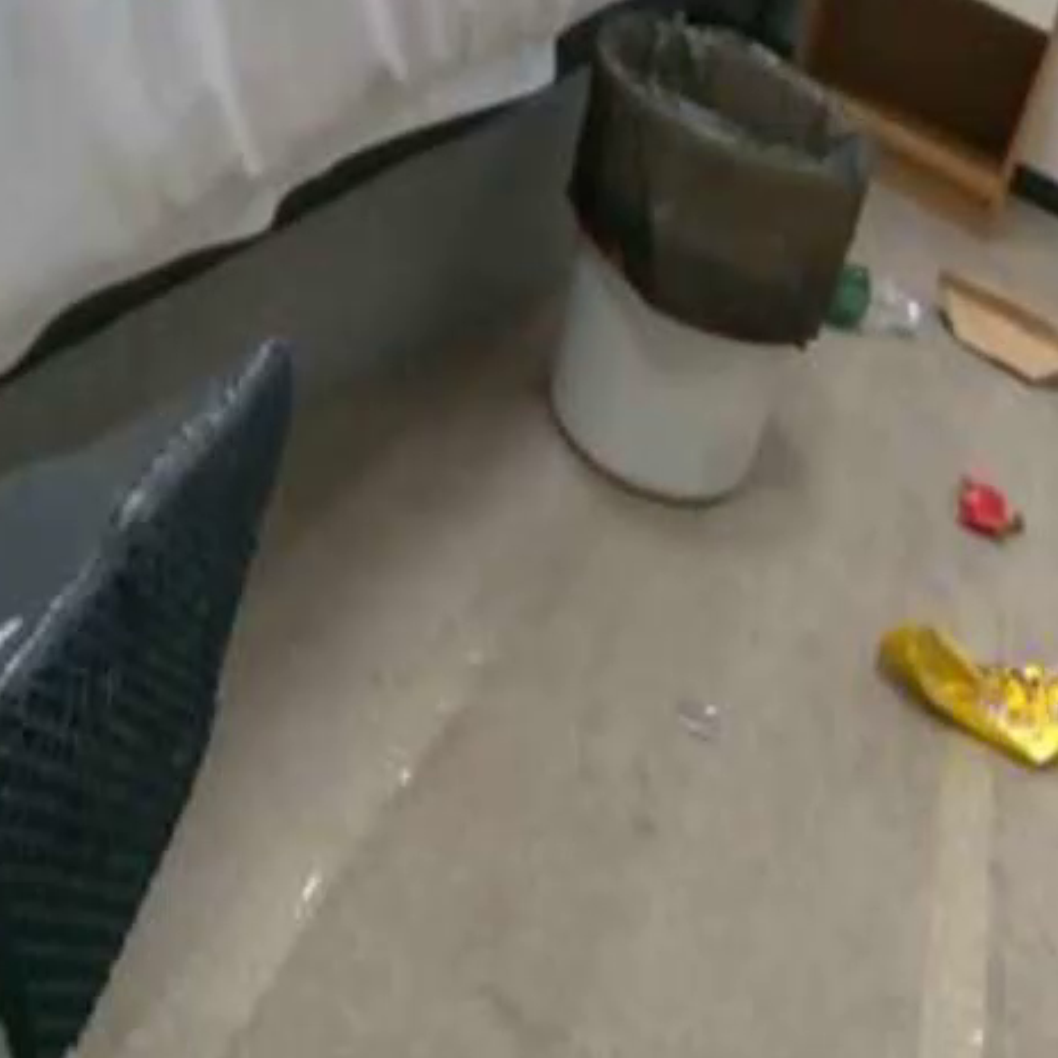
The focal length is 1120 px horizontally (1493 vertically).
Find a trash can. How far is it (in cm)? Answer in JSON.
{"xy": [719, 178], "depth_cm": 84.0}
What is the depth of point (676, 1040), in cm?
59.2
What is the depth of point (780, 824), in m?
0.74
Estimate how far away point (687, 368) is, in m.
0.91
